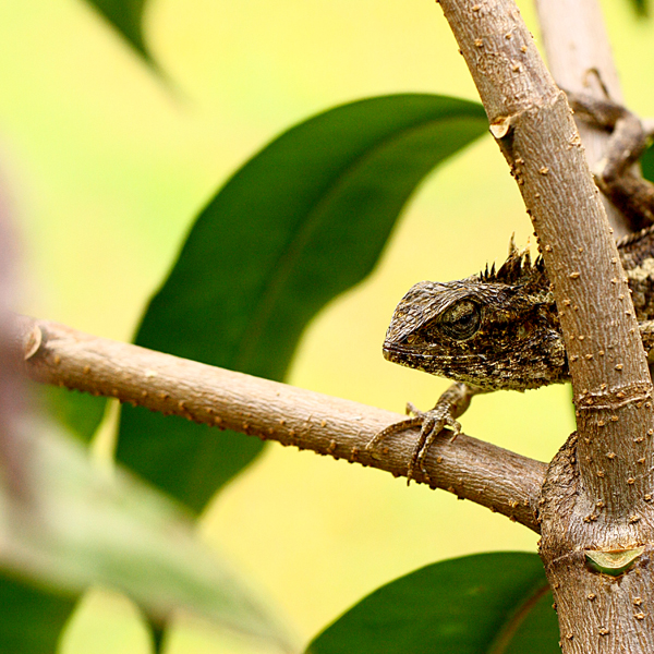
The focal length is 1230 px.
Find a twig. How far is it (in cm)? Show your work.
Pixel: (275, 414)
Endpoints: (22, 340), (536, 488)
Size in the image = √((536 − 22)² + (488 − 340)²) = 535 px
Actual size ≈ 6.9 cm
Depth = focal length × actual size ÷ size in the image = 1230 × 6.9 ÷ 535 = 15.9 cm
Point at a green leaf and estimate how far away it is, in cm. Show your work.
Pixel: (283, 262)
Endpoints: (130, 468), (408, 95)
Size in the image = √((408 − 130)² + (468 − 95)²) = 465 px
Actual size ≈ 7.6 cm
Depth = focal length × actual size ÷ size in the image = 1230 × 7.6 ÷ 465 = 20.1 cm
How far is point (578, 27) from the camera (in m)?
0.19
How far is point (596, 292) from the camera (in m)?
0.13
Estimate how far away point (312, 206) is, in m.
0.20
